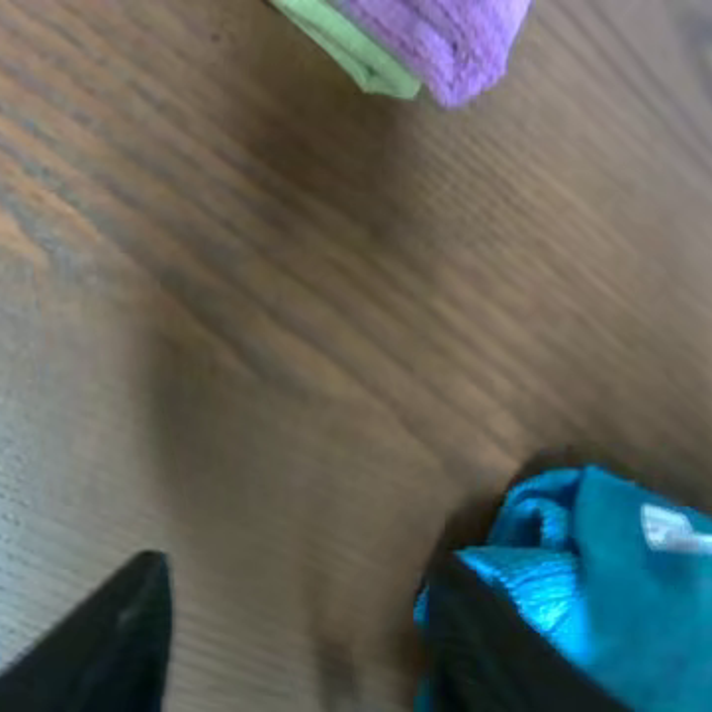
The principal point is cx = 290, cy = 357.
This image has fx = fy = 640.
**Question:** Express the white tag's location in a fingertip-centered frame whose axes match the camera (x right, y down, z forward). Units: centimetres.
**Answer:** (14.9, 3.7, 15.4)

